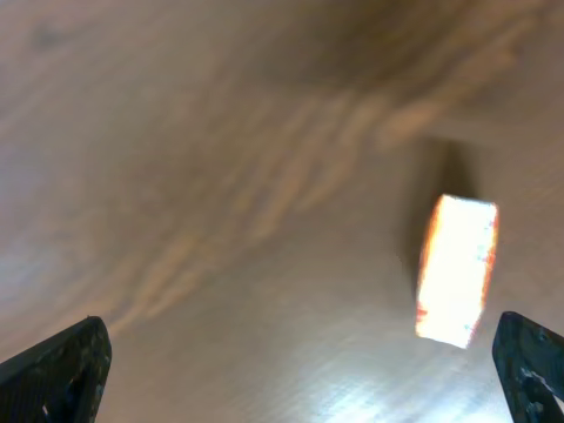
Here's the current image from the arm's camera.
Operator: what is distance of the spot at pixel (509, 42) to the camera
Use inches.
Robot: 8.7 inches
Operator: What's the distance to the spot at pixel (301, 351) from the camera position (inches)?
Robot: 10.4 inches
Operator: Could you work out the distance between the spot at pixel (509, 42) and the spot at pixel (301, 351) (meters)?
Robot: 0.237 meters
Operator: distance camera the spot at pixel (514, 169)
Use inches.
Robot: 8.7 inches
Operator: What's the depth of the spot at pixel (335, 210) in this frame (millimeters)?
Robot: 257 millimeters
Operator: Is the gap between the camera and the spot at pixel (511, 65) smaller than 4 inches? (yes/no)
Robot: No
